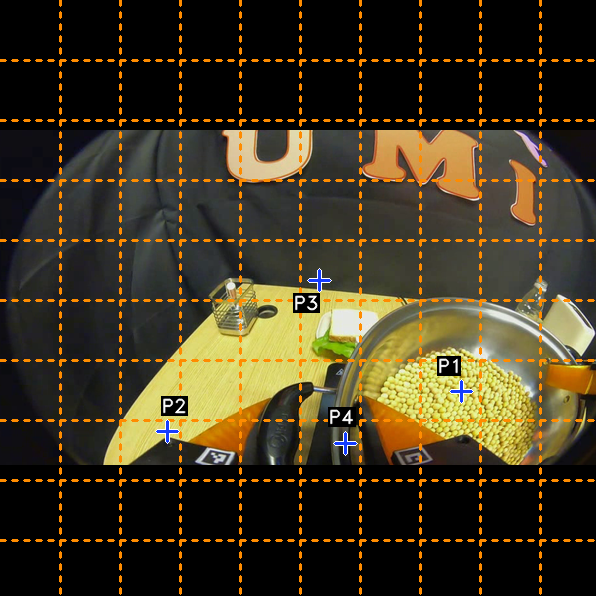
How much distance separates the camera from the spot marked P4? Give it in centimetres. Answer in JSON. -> {"value_cm": 8.1}
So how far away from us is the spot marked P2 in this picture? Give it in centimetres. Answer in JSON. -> {"value_cm": 23.7}
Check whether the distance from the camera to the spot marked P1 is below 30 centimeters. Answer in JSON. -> {"value": true}
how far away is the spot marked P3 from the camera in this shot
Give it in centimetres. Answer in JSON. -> {"value_cm": 63.0}
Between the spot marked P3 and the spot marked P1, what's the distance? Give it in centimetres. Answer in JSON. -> {"value_cm": 53.0}
